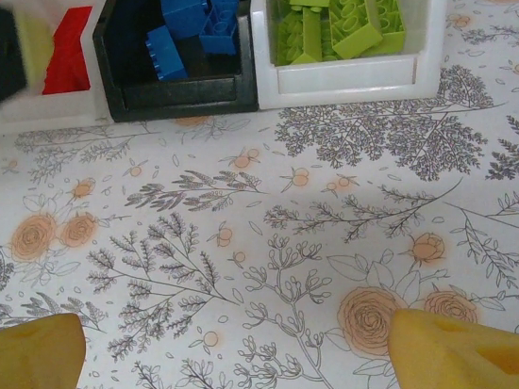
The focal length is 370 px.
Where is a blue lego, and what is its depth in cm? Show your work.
Position in the image: (184, 7)
Endpoints: (165, 19), (206, 6)
Apparent span = √((206 - 165)² + (19 - 6)²) = 43 px
Physical span ≈ 4.1 cm
Distance = focal length × physical span / apparent span = 370 × 4.1 / 43 = 35.3 cm
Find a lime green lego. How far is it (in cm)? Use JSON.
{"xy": [299, 31], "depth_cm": 29.2}
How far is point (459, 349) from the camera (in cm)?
6.8
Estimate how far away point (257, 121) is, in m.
0.301
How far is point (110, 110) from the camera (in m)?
0.295
